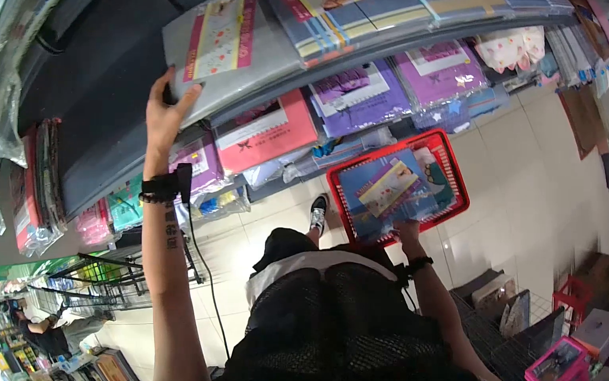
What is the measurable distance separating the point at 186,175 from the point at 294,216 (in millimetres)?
1158

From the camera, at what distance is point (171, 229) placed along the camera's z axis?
37.1 cm

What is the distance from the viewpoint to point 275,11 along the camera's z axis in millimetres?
333

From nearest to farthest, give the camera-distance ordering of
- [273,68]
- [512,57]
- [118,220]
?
[273,68], [512,57], [118,220]

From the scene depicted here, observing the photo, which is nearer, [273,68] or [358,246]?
[273,68]

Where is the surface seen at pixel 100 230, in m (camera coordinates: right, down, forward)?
(-0.832, 0.181, 0.724)

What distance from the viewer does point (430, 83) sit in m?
0.580

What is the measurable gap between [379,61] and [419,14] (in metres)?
0.339

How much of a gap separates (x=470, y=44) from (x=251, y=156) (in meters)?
0.906

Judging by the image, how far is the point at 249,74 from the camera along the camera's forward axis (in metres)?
0.353

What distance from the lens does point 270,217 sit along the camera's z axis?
1589 mm

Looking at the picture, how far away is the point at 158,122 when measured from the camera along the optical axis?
335mm

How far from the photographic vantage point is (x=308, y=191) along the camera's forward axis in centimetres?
154.9

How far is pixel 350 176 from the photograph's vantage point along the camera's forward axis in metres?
0.842

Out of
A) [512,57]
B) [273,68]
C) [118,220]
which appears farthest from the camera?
[118,220]

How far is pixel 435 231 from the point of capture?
1.409 meters

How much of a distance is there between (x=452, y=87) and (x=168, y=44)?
0.758 meters

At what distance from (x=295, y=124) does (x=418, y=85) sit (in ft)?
1.212

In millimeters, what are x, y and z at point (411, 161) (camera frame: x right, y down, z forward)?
(380, -100, 805)

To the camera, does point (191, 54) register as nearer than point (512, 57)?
Yes

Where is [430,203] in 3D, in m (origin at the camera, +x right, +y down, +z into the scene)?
(0.432, 0.050, 0.756)

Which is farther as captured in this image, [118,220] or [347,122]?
[118,220]

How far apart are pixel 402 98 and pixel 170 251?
68.3 cm
